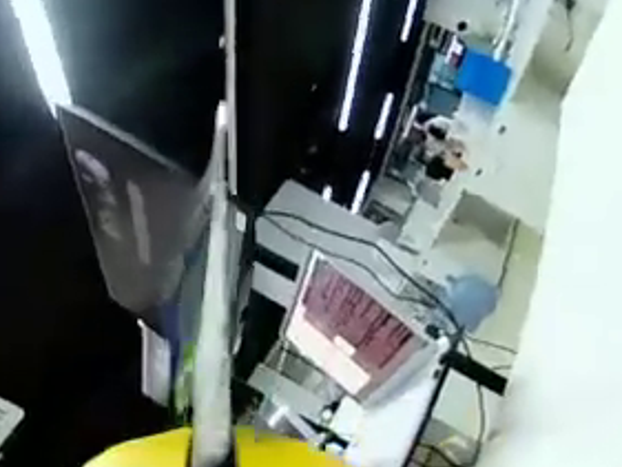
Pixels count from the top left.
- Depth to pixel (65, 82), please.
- 175cm
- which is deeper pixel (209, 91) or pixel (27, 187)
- pixel (209, 91)
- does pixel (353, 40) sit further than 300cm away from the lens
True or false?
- true
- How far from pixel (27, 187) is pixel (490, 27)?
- 522cm
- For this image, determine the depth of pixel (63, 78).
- 172cm
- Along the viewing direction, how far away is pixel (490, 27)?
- 498cm
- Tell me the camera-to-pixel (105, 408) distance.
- 376cm
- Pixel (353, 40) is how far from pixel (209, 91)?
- 240cm
